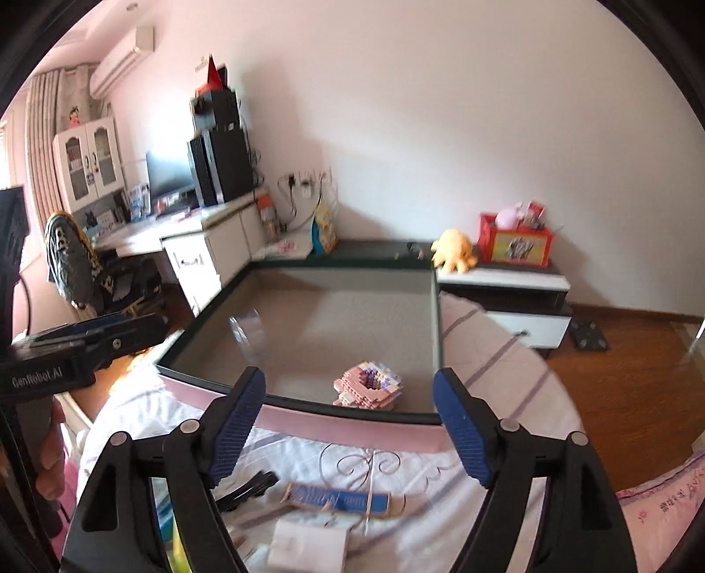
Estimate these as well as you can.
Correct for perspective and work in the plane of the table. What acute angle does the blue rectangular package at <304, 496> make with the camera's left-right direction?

8°

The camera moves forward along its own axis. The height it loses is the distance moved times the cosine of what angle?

58°

